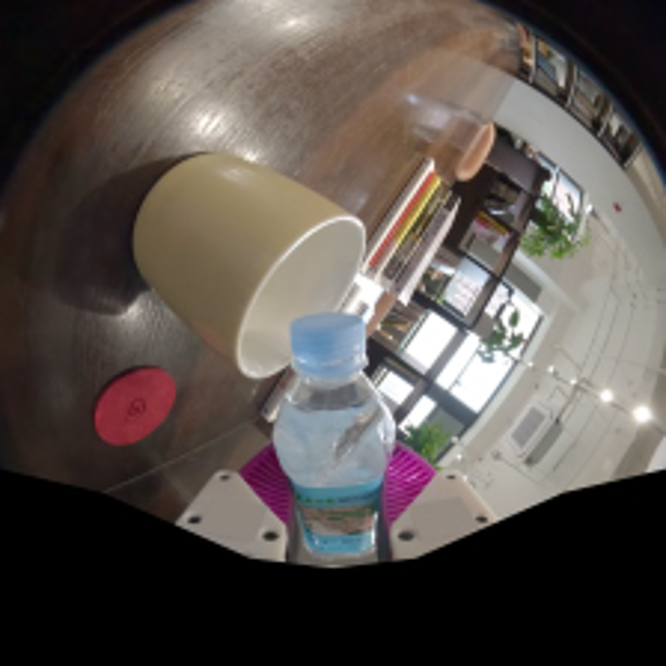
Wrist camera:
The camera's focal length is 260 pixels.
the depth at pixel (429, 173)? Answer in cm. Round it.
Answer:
Close to 36 centimeters.
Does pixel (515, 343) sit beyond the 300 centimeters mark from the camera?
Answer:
no
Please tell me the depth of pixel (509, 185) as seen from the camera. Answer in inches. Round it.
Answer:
I'd say 50 inches.
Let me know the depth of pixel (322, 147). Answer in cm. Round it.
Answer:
17 centimeters from the camera.
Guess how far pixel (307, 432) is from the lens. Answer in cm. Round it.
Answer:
Around 9 centimeters.
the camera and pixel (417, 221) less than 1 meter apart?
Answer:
yes
